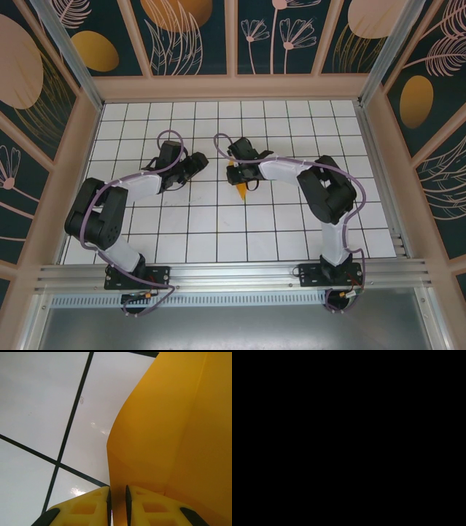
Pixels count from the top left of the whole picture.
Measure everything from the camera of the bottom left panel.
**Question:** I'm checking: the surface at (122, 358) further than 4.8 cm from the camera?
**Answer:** yes

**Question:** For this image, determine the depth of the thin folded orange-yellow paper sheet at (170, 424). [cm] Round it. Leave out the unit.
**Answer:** 9

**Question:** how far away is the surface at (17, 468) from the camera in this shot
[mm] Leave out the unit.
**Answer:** 133

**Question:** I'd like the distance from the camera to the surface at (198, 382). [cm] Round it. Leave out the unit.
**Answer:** 9

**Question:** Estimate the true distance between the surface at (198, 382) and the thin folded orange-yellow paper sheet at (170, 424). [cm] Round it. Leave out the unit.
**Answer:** 3

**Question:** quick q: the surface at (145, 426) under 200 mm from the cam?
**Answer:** yes

